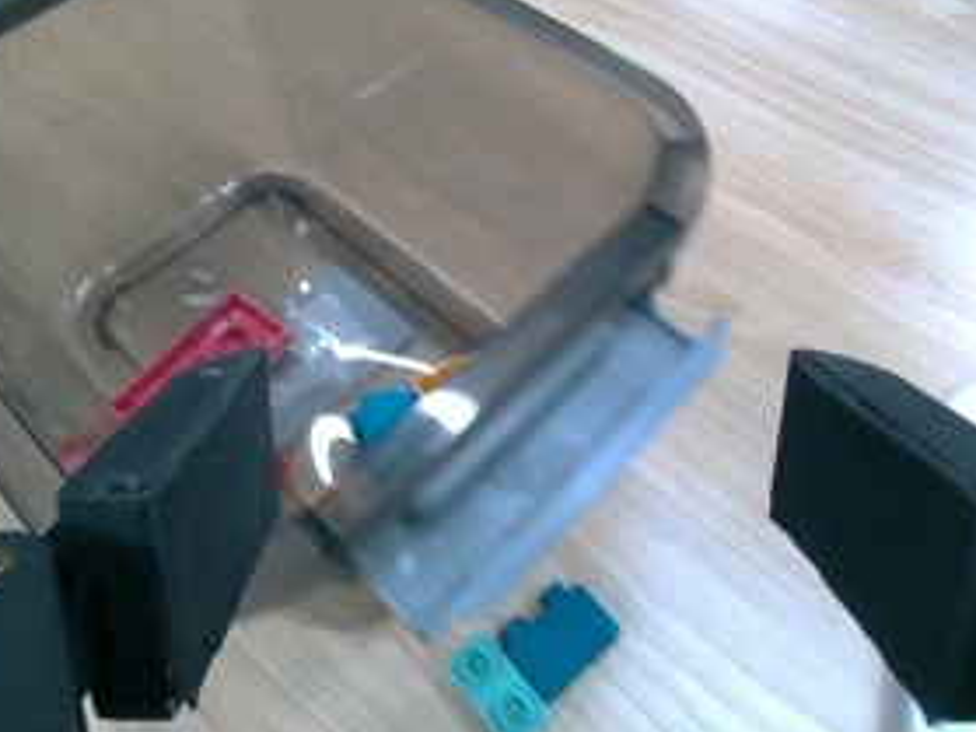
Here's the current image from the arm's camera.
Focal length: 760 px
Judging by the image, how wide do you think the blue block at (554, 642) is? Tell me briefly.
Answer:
Probably around 1.9 centimeters.
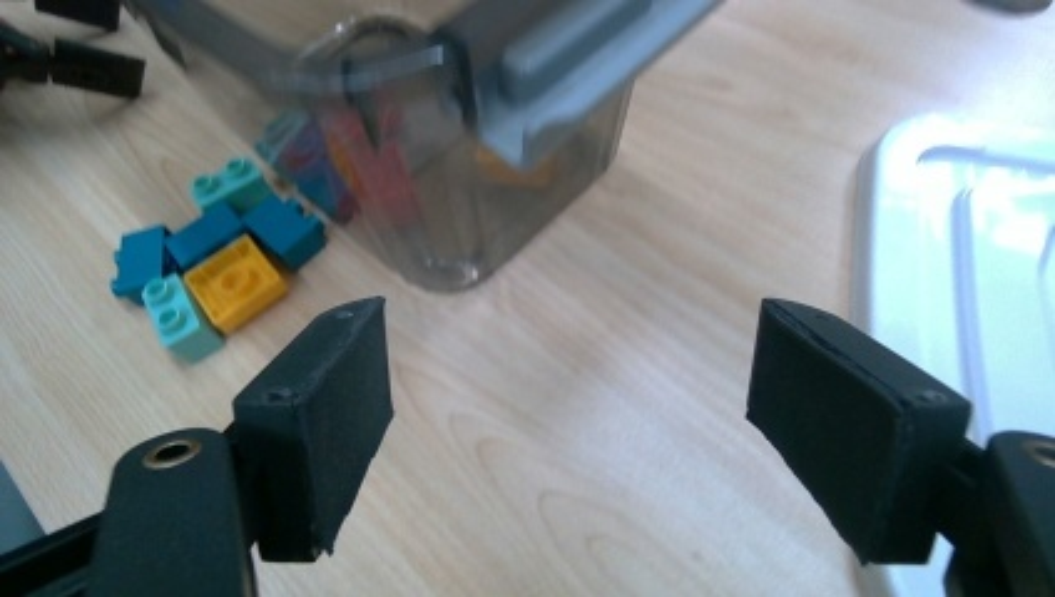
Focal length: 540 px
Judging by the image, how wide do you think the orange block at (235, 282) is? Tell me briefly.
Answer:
Probably around 3.1 centimeters.
